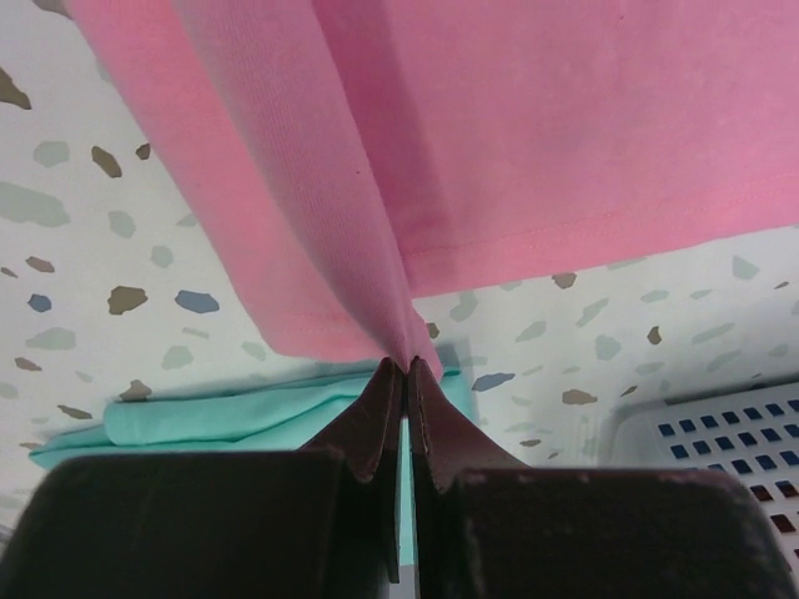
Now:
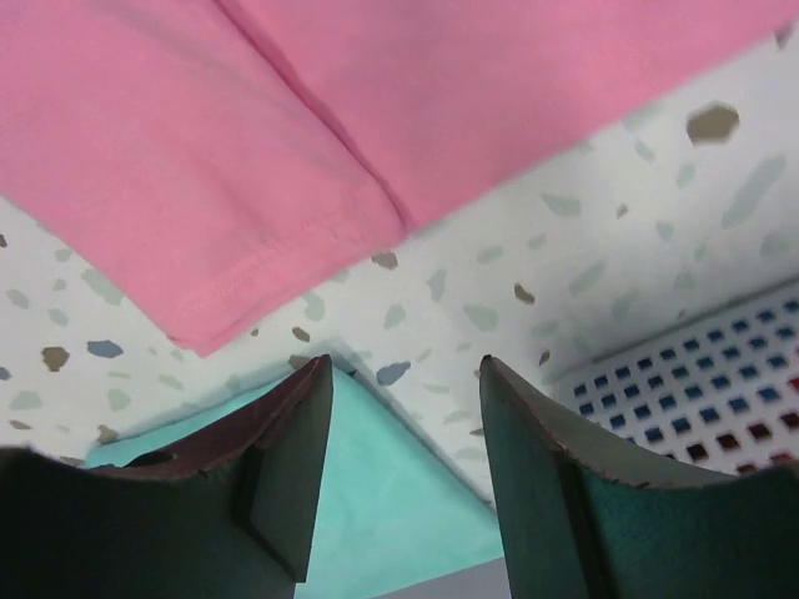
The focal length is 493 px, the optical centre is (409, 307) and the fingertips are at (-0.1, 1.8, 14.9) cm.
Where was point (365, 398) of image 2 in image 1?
[455, 398]
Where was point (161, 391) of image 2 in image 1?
[235, 357]
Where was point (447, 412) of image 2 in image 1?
[515, 422]
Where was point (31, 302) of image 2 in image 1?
[137, 232]
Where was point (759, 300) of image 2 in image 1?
out of view
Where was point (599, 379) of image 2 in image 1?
[685, 423]
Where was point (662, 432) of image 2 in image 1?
[767, 491]
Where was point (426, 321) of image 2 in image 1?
[557, 341]
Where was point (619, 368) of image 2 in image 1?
[703, 416]
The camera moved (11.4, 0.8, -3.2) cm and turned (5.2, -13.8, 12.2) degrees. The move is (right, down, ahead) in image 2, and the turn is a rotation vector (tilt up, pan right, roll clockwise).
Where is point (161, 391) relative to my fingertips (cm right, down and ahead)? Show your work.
Same point in image 1: (235, 357)
Lens distortion: small
With the camera's turn undone = (235, 357) rotated by (-5.2, 13.8, -12.2) degrees = (376, 421)
Shift in x = 376 - 161 = 215 px
Pixels from centre = 376 - 409 = -33 px
Depth = (focal length * move right - pixels from centre * move ahead) / shift = (493 * 11.4 - (-33) * (-3.2)) / 215 = (5620.2 - 105.6) / 215 = 5514.6 / 215 = 25.6 cm
Right of the camera = (x - centre x) * depth / focal length = (161 - 409) * 25.6 / 493 = -12.9 cm
Down from the camera = (y - centre y) * depth / focal length = (391 - 307) * 25.6 / 493 = 4.4 cm
Offset = (right, down, depth) - fingertips = (-12.9, 4.4, 25.6) - (-0.1, 1.8, 14.9) = (-12.8, 2.6, 10.7) cm
If I closed now, would that point be between the fingertips? no
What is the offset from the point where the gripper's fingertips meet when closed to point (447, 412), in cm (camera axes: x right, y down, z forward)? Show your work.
Same point in image 1: (515, 422)
Lens distortion: small
With the camera's turn undone = (515, 422) rotated by (-5.2, 13.8, -12.2) degrees = (683, 442)
Shift in x = 683 - 447 = 236 px
Pixels from centre = 683 - 409 = 274 px
Depth = (focal length * move right - pixels from centre * move ahead) / shift = (493 * 11.4 - 274 * (-3.2)) / 236 = (5620.2 - (-876.8)) / 236 = 6497 / 236 = 27.5 cm
Right of the camera = (x - centre x) * depth / focal length = (447 - 409) * 27.5 / 493 = 2.1 cm
Down from the camera = (y - centre y) * depth / focal length = (412 - 307) * 27.5 / 493 = 5.9 cm
Offset = (right, down, depth) - fingertips = (2.1, 5.9, 27.5) - (-0.1, 1.8, 14.9) = (2.2, 4.1, 12.6) cm
If I closed now, would that point be between the fingertips? no
